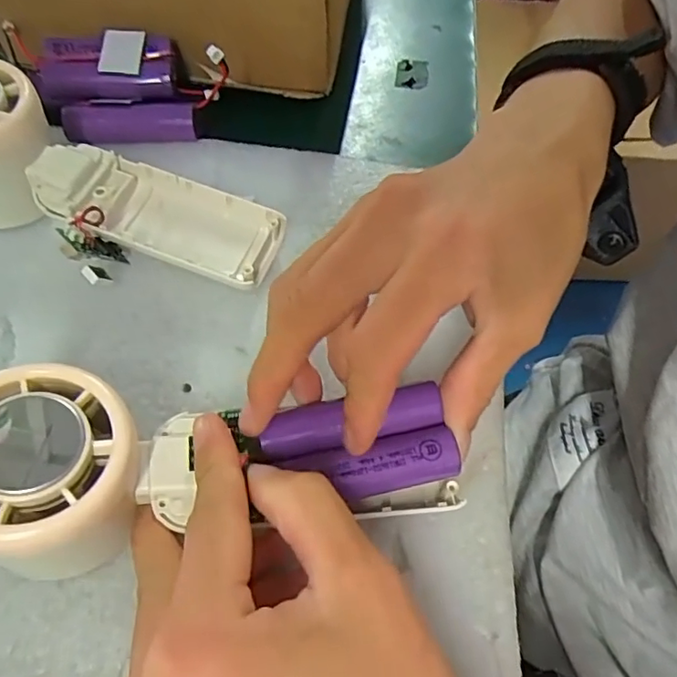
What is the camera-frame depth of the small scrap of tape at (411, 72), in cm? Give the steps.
Edges: (395, 74), (428, 74)
Physical span across the line of sight ≈ 2.1 cm
Span in pixels = 428 - 395 = 33 px
Focal length ≈ 570 px
Distance from the camera = focal length · physical span / span in pixels = 570 · 2.1 / 33 = 36.3 cm
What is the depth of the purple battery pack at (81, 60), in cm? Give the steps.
Edges: (37, 72), (182, 65)
Physical span across the line of sight ≈ 7.7 cm
Span in pixels = √((182 - 37)² + (72 - 65)²) = 145 px
Distance from the camera = focal length · physical span / span in pixels = 570 · 7.7 / 145 = 30.3 cm
